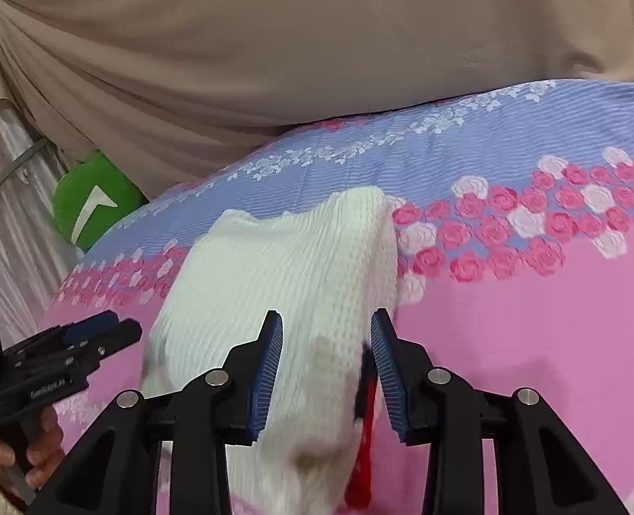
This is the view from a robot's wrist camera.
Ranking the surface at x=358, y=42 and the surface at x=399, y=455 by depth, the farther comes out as the surface at x=358, y=42.
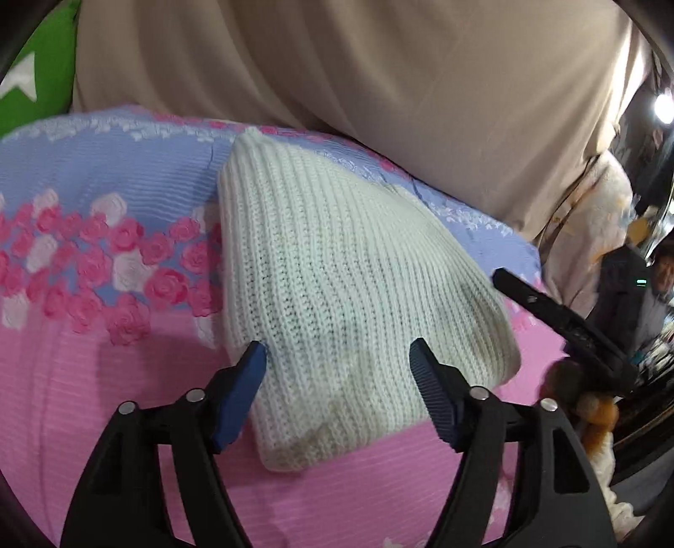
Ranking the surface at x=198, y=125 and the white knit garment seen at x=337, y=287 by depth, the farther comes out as the surface at x=198, y=125.
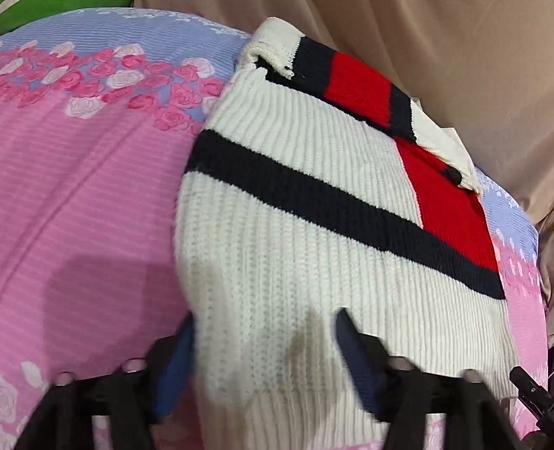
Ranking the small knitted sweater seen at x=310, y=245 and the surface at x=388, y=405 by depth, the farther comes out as the small knitted sweater seen at x=310, y=245.
